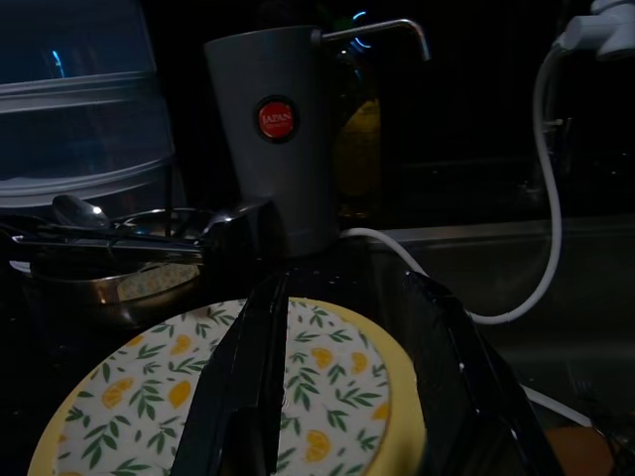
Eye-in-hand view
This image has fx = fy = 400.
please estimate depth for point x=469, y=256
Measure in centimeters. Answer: 55.6 cm
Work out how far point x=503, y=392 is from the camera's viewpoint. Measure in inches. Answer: 2.6 in
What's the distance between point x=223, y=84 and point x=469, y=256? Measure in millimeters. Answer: 391 mm
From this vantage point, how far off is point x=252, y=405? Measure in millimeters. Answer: 65 mm
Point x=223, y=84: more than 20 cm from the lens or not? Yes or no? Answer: Yes
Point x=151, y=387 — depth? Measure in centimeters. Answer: 26.6 cm
